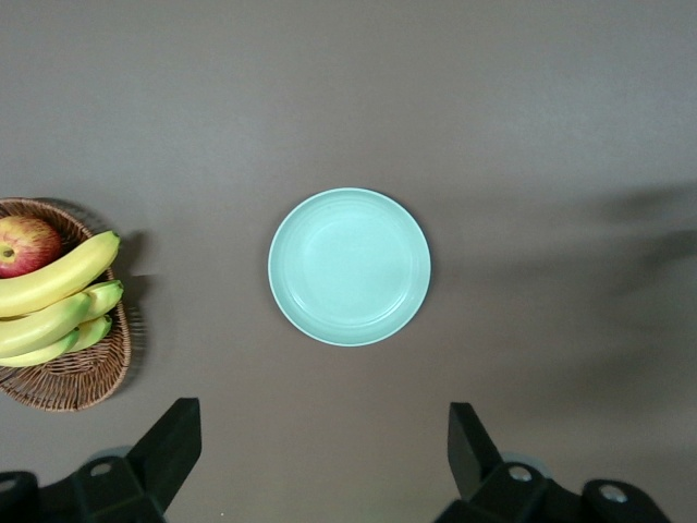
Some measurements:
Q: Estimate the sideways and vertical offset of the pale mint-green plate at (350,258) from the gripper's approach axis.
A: 0.7 cm right, 3.9 cm up
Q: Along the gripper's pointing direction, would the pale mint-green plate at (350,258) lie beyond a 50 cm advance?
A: No
